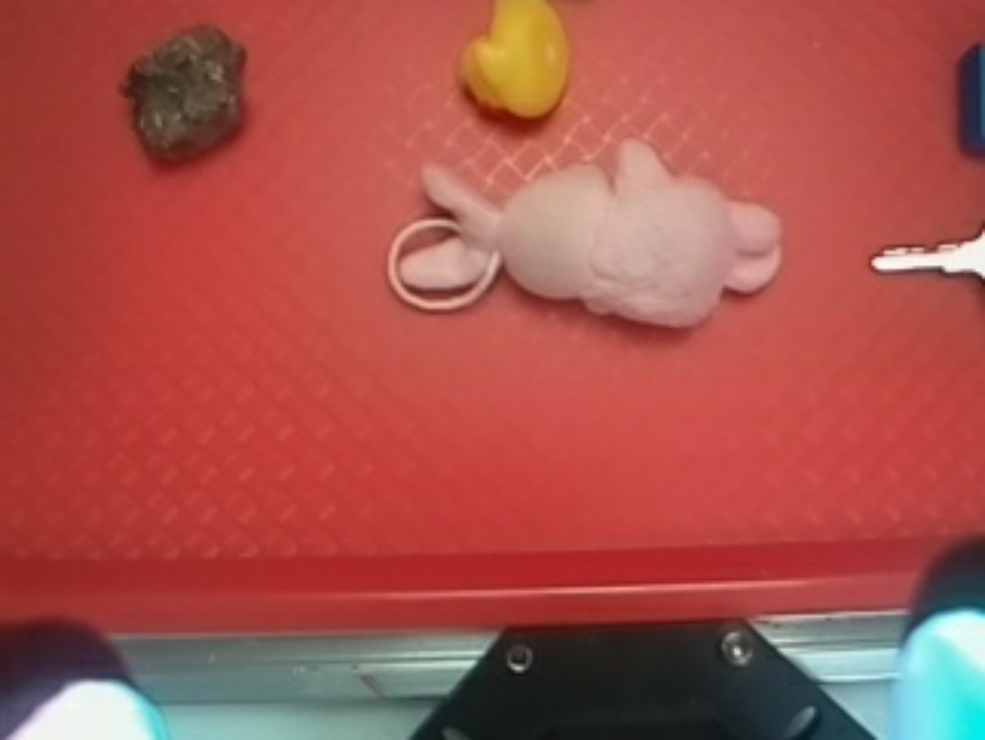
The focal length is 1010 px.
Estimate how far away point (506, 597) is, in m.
0.272
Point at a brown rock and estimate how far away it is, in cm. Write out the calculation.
Pixel: (185, 93)
Edge pixels: (133, 123), (242, 68)
Size in the image = sqrt((242 - 133)^2 + (123 - 68)^2) = 122 px
Real size: about 3.6 cm
Depth = focal length * real size / size in the image = 1010 * 3.6 / 122 = 29.8 cm
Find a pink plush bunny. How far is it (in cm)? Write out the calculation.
Pixel: (613, 233)
Edge pixels: (439, 210), (782, 251)
Size in the image = sqrt((782 - 439)^2 + (251 - 210)^2) = 345 px
Real size: about 10.1 cm
Depth = focal length * real size / size in the image = 1010 * 10.1 / 345 = 29.6 cm
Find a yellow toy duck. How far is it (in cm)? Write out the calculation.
Pixel: (512, 62)
Edge pixels: (490, 112), (556, 6)
Size in the image = sqrt((556 - 490)^2 + (112 - 6)^2) = 125 px
Real size: about 3.8 cm
Depth = focal length * real size / size in the image = 1010 * 3.8 / 125 = 30.7 cm
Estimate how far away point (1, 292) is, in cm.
29.8
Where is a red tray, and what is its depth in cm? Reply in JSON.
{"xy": [383, 499], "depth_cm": 29.4}
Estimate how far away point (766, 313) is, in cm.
30.1
